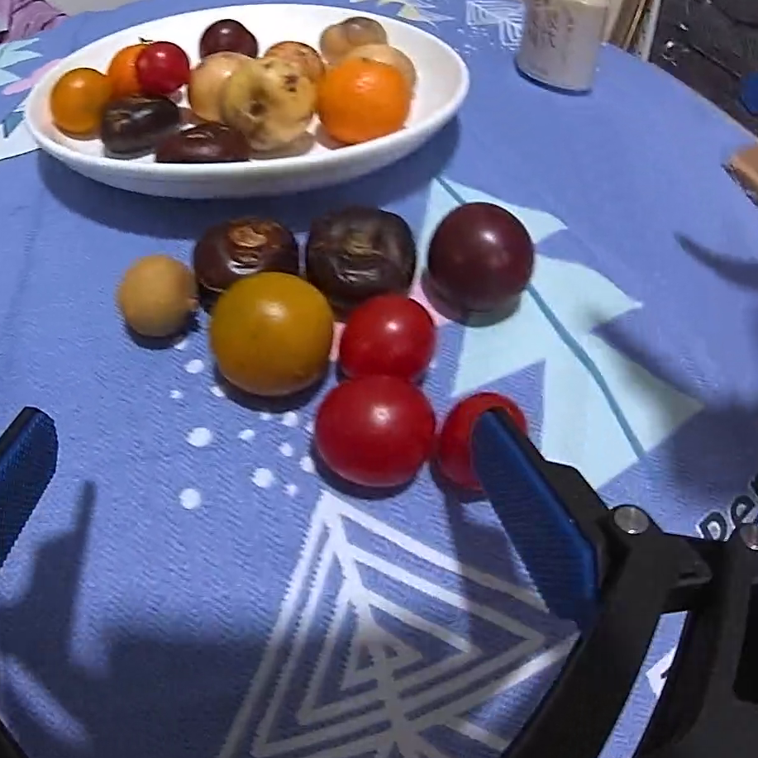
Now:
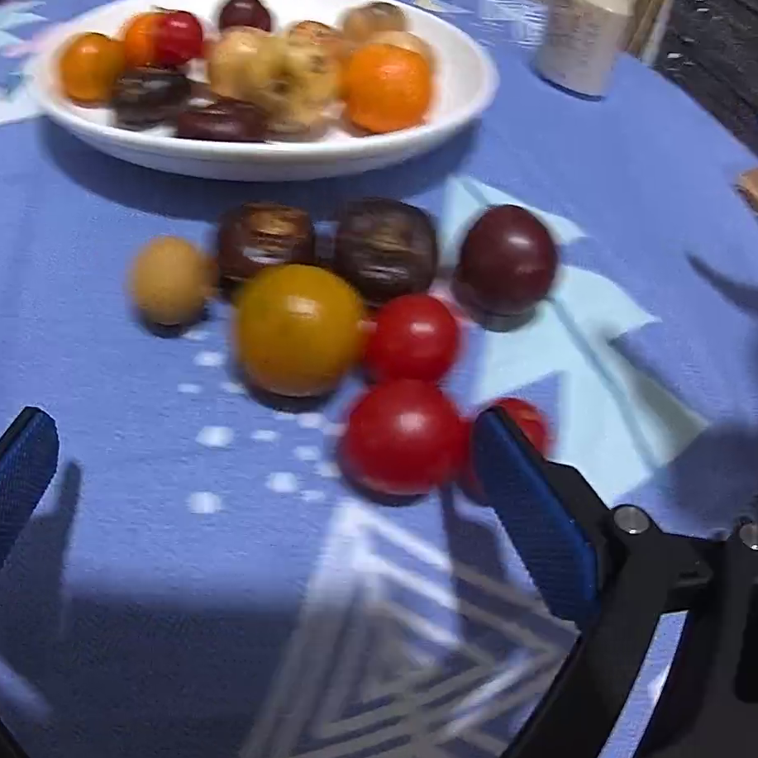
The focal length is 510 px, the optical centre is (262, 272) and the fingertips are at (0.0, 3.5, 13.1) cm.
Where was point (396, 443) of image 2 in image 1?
[368, 436]
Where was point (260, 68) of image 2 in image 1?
[237, 91]
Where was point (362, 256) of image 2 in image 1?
[336, 261]
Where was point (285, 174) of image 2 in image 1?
[265, 190]
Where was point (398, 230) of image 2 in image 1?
[368, 234]
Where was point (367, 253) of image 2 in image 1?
[340, 258]
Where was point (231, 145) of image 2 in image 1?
[212, 166]
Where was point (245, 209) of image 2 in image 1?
[227, 225]
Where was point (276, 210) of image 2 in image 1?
[252, 224]
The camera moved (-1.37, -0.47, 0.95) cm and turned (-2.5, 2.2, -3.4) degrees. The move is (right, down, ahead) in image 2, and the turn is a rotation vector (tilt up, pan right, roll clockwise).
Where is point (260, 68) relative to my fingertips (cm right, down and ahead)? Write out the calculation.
In image 1: (237, 91)
Lens distortion: small
Without the rotation = (237, 91) rotated by (2.5, -2.2, 3.4) degrees = (228, 63)
Shift in x = 228 - 260 = -32 px
Pixels from centre = 228 - 262 = -34 px
Depth = (focal length × move right - pixels from centre × move ahead) / shift = (510 × (-1.37) - (-34) × 0.95) / (-32) = (-698.7 - (-32.3)) / (-32) = -666.4 / (-32) = 20.8 cm
Right of the camera ≈ -0.1 cm
Down from the camera ≈ -8.8 cm
From the fingertips = (right, down, depth) - fingertips = (-0.1, -8.8, 20.8) - (0.0, 3.5, 13.1) = (-0.1, -12.3, 7.7) cm
If I closed now, would that point be between the fingertips? no
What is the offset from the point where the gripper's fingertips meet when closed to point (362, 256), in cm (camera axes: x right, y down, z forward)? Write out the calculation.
In image 1: (336, 261)
Lens distortion: small
Without the rotation = (336, 261) rotated by (2.5, -2.2, 3.4) degrees = (317, 243)
Shift in x = 317 - 362 = -45 px
Pixels from centre = 317 - 262 = 55 px
Depth = (focal length × move right - pixels from centre × move ahead) / shift = (510 × (-1.37) - 55 × 0.95) / (-45) = (-698.7 - 52.25) / (-45) = -750.95 / (-45) = 16.7 cm
Right of the camera = (x - centre x) × depth / focal length = (362 - 262) × 16.7 / 510 = 3.3 cm
Down from the camera = (y - centre y) × depth / focal length = (256 - 272) × 16.7 / 510 = -0.5 cm
From the fingertips = (right, down, depth) - fingertips = (3.3, -0.5, 16.7) - (0.0, 3.5, 13.1) = (3.3, -4.0, 3.6) cm
If I closed now, would that point be between the fingertips? no
